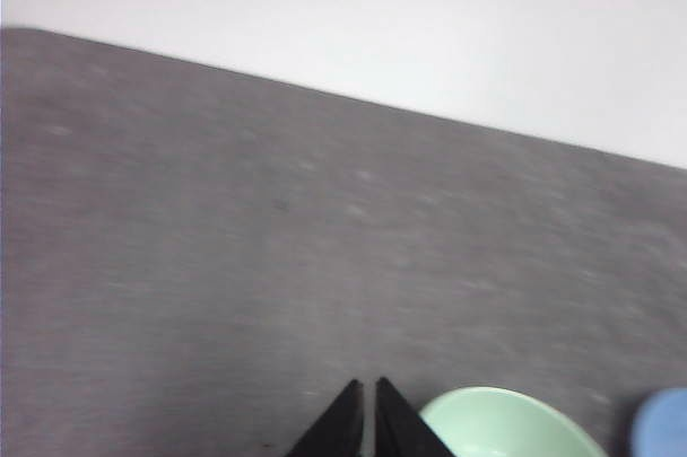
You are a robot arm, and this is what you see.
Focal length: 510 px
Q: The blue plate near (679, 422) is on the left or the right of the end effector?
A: Right.
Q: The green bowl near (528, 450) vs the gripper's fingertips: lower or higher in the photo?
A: Lower.
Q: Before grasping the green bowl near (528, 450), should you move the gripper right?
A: Yes.
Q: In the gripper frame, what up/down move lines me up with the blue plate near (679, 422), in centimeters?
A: 19.0 centimeters down.
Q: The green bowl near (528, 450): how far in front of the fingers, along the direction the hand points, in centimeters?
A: Approximately 16.9 centimeters.
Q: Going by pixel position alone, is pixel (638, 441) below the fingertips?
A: Yes.
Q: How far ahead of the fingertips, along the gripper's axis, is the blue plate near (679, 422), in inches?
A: Approximately 9.5 inches.
